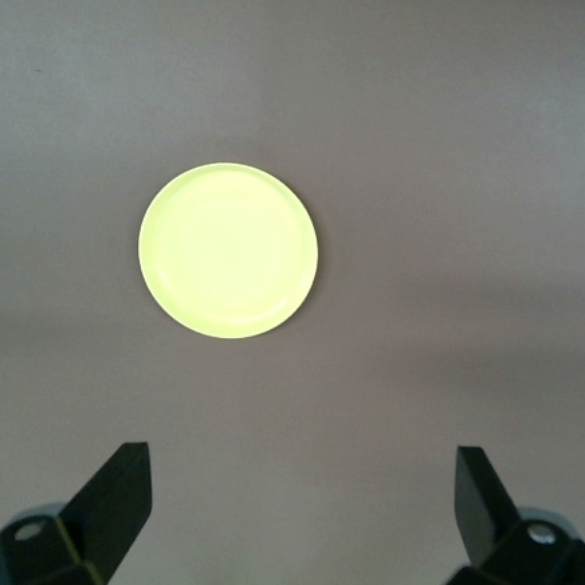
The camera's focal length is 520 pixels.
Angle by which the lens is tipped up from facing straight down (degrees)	14
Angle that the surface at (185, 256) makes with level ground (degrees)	2
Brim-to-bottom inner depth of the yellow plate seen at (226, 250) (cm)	1.2
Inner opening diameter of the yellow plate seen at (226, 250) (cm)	17.2
